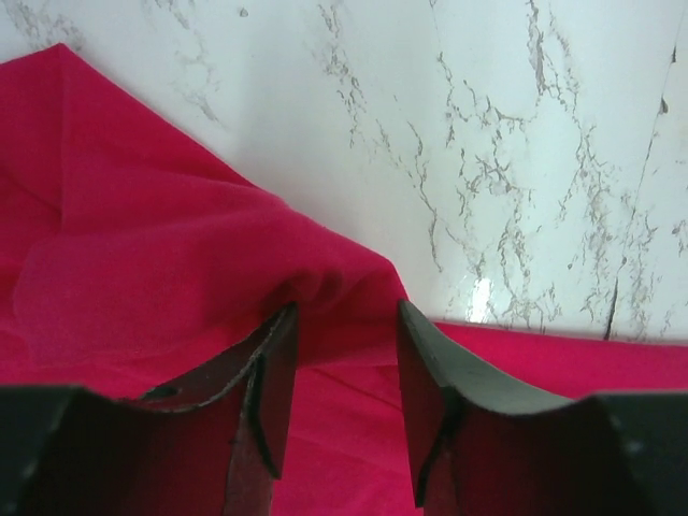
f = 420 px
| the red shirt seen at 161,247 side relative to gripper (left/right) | left |
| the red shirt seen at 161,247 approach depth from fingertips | 16 mm |
